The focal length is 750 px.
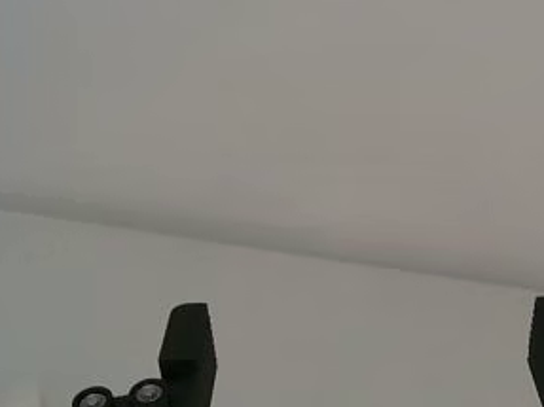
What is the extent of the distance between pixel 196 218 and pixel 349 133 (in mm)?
113

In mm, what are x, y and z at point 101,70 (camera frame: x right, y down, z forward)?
(-93, -73, 425)

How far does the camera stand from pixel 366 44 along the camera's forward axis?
1.169 feet

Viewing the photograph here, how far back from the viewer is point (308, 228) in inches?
16.25

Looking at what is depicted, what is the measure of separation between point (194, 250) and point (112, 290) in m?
0.055

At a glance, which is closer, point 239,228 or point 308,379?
point 308,379

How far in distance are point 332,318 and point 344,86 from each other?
0.115 m

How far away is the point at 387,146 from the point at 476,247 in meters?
0.069

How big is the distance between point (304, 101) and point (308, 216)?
6.5 cm

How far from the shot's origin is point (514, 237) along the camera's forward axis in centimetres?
36.4

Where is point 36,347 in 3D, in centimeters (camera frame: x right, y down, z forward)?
(-10.5, 6.5, 34.4)

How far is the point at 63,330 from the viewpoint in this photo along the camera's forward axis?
13.88 inches

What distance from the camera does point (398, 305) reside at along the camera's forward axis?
0.361 m

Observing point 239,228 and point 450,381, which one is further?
point 239,228

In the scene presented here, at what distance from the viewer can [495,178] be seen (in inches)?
13.98

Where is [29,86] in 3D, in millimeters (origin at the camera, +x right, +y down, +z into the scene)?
(-139, -68, 449)

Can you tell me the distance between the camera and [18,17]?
16.90 inches

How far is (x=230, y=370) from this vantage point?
0.325 meters

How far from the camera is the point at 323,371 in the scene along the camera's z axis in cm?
31.9

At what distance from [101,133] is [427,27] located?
0.202m
